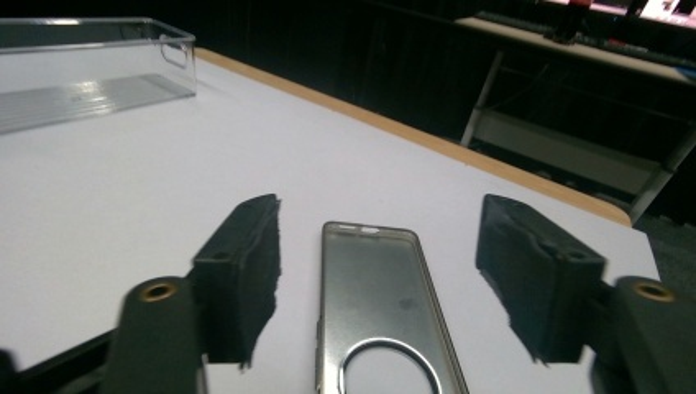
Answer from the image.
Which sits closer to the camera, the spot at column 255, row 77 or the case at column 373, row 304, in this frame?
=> the case at column 373, row 304
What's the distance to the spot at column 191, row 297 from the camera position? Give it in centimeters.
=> roughly 6.1cm
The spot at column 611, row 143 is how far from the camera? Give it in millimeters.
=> roughly 1692mm
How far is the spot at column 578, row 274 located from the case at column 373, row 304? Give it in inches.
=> roughly 7.0in
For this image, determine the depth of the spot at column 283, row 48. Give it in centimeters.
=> roughly 168.0cm
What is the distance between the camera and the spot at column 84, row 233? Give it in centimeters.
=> roughly 24.5cm
